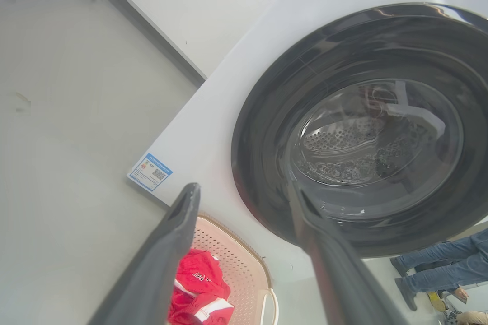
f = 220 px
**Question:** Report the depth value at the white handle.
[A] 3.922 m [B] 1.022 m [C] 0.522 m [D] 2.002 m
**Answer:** [C]

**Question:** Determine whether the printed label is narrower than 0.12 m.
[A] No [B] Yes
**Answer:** [B]

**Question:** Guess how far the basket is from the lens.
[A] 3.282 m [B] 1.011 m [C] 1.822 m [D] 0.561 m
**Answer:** [D]

